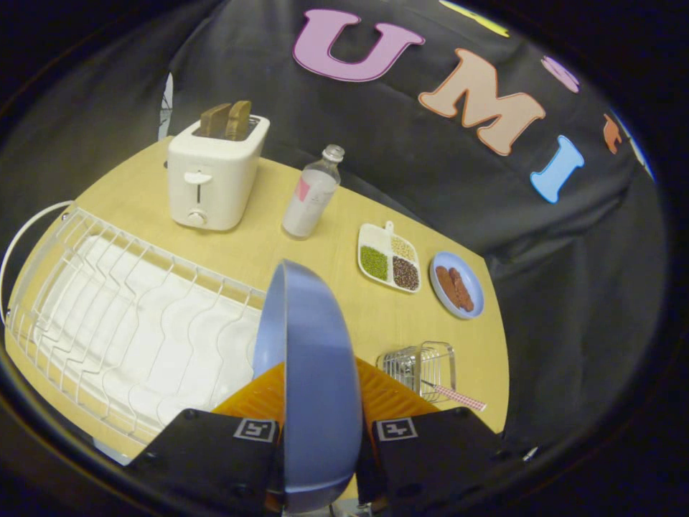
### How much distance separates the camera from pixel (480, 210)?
Maybe 28.0 in.

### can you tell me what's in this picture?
a gripper holds a blue dish over a yellowish table with a toaster, a bottle, a white dish rack, a divided tray, a plate of brown food and a wire basket, with colorful letters on a black backdrop behind.

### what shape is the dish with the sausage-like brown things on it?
it's oval.

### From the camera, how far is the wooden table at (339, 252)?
The wooden table at (339, 252) sits about 18.0 in away.

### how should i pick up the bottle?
grip it gently around the middle and keep it upright as you lift.

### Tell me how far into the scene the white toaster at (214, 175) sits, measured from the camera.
10.3 in.

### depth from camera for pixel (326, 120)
Around 22.9 in.

